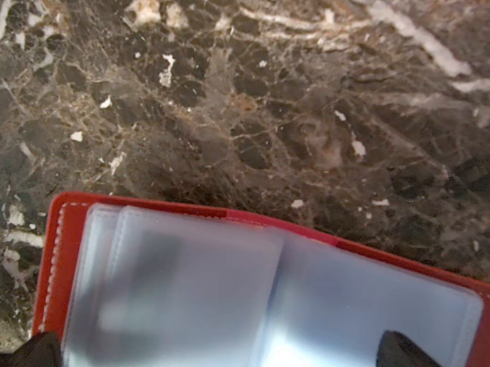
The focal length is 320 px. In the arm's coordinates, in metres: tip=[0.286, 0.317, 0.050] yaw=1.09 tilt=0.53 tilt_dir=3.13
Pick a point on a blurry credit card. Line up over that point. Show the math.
Blurry credit card: pixel (143, 296)
Spot straight below the gripper: (225, 328)
Offset right in the picture ≈ -0.024 m
Offset up in the picture ≈ 0.011 m
Picture right, in the arm's axes = (cos(yaw), sin(yaw)) = (cos(1.09), sin(1.09)) = (0.462, 0.887)
Picture up, in the arm's axes = (-sin(yaw), cos(yaw)) = (-0.887, 0.462)
Move = offset right * picture right + offset up * picture up = -0.024 * (0.462, 0.887) + 0.011 * (-0.887, 0.462) = (-0.021, -0.016) m
New position = tip + move = (0.286, 0.317) + (-0.021, -0.016) = (0.265, 0.301) m
Length of the move = sqrt((-0.021)^2 + (-0.016)^2) = 0.026 m
Lined up before the move (within 0.02 m)? 0.026 >= 0.02, so no
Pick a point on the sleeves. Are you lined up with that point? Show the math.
Sleeves: pixel (331, 305)
Spot straight below the gripper: (225, 328)
Offset right in the picture ≈ 0.034 m
Offset up in the picture ≈ 0.006 m
Picture right, in the arm's axes = (cos(yaw), sin(yaw)) = (cos(1.09), sin(1.09)) = (0.462, 0.887)
Picture up, in the arm's axes = (-sin(yaw), cos(yaw)) = (-0.887, 0.462)
Move = offset right * picture right + offset up * picture up = 0.034 * (0.462, 0.887) + 0.006 * (-0.887, 0.462) = (0.010, 0.033) m
New position = tip + move = (0.286, 0.317) + (0.010, 0.033) = (0.296, 0.350) m
Length of the move = sqrt(0.010^2 + 0.033^2) = 0.034 m
Lined up (within 0.02 m)? 0.034 >= 0.02, so no
